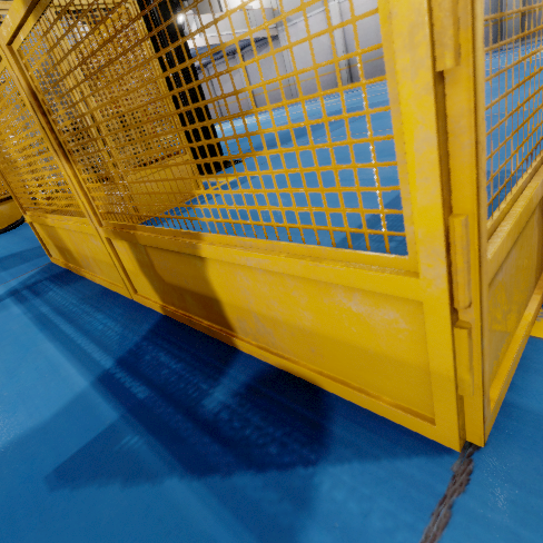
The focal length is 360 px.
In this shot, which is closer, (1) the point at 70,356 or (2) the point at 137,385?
(2) the point at 137,385

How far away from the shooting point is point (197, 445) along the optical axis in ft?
3.88

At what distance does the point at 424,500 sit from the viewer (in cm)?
86

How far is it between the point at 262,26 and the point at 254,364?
3.76ft

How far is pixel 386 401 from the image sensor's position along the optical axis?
1052 millimetres

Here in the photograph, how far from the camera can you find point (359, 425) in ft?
3.53

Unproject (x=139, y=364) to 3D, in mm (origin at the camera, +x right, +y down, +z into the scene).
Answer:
(-608, 428, 1678)

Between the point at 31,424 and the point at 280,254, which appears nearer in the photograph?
the point at 280,254

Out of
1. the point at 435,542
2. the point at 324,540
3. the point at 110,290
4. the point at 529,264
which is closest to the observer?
the point at 435,542

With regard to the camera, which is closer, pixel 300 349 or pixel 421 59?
pixel 421 59

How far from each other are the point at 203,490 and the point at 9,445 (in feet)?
3.03

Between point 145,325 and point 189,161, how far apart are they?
115cm

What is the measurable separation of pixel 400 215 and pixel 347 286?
1.62m

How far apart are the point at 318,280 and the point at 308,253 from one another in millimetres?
88

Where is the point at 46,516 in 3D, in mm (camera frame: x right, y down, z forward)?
(-678, 738, 1114)

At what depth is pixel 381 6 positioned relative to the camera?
55 cm

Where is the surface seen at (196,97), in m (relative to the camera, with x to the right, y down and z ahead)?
(-1.20, -2.80, 5.68)

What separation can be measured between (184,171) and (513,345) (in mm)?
4271

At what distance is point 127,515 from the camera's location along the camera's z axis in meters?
1.04

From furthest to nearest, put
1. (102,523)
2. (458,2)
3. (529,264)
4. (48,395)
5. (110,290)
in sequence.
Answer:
(110,290) > (48,395) > (529,264) > (102,523) > (458,2)

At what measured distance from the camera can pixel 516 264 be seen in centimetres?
102

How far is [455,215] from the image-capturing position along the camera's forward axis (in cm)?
65

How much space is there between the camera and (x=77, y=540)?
1.02 metres
